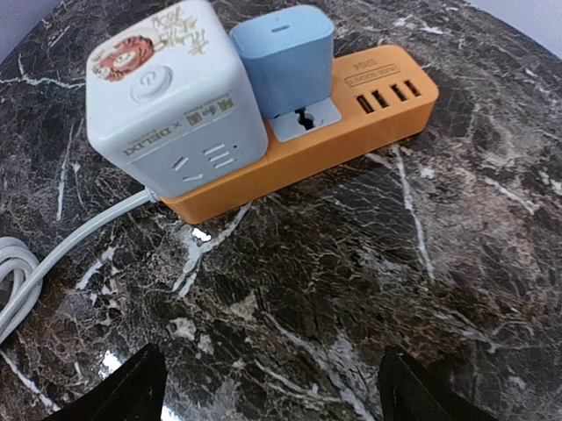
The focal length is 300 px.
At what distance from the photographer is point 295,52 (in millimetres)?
108

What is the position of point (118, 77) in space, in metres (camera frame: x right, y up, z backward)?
(-0.053, 0.046, -0.088)

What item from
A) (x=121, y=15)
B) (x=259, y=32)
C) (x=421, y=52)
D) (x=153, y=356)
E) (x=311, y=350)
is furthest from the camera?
(x=121, y=15)

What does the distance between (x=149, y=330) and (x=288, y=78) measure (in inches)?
5.73

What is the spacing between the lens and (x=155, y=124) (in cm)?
8.4

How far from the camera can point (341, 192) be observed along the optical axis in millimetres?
160

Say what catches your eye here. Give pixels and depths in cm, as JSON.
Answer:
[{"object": "white cube adapter", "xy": [172, 105], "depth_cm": 8.2}, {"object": "blue plug", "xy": [285, 61], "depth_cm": 11.2}]

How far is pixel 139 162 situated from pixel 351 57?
4.99 inches

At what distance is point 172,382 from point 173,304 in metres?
0.043

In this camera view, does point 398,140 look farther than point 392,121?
Yes

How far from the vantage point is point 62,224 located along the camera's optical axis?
17.6 centimetres

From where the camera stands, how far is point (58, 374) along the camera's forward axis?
0.142m

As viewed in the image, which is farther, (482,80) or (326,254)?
(482,80)

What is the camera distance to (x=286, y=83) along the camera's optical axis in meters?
0.123

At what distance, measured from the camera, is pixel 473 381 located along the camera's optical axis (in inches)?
4.62

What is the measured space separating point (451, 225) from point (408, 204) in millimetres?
28

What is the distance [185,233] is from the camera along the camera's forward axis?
16.3cm

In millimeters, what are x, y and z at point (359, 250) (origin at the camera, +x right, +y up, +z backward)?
(44, -20, -149)
